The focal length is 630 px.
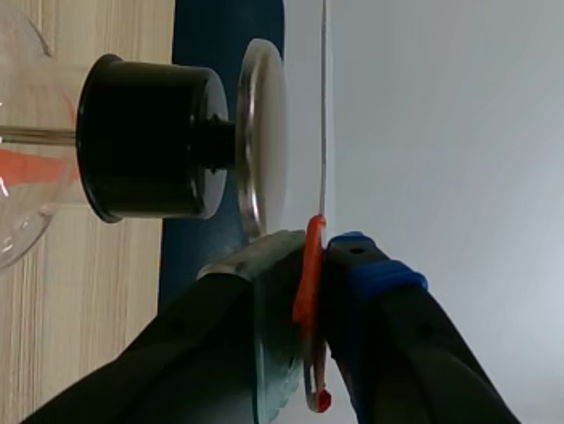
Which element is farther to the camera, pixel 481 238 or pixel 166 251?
pixel 481 238

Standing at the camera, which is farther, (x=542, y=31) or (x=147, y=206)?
(x=542, y=31)

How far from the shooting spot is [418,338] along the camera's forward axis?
0.287 feet

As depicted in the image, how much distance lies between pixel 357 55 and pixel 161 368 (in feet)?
3.711

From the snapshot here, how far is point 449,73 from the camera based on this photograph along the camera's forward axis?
3.768ft

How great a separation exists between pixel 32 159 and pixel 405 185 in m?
1.311

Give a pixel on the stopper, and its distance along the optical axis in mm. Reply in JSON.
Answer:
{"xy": [143, 137], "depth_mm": 144}

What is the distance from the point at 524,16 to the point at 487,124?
0.251 m

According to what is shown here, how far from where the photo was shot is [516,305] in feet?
5.694

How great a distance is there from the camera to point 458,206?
1435 millimetres

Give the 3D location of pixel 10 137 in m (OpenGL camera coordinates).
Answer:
(-0.056, 0.015, -0.141)

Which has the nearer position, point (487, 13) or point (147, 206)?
point (147, 206)

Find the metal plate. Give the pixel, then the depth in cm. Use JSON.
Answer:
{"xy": [259, 134], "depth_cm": 15.4}

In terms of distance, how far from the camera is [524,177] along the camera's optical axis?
4.338 feet

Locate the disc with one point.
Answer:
(328,95)

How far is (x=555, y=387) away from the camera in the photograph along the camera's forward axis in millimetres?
2114

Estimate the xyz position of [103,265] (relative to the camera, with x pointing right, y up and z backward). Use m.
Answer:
(-0.123, -0.038, -0.463)

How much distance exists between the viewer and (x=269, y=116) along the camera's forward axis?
0.158 m

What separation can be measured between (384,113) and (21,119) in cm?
115.4

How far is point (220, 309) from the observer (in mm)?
95
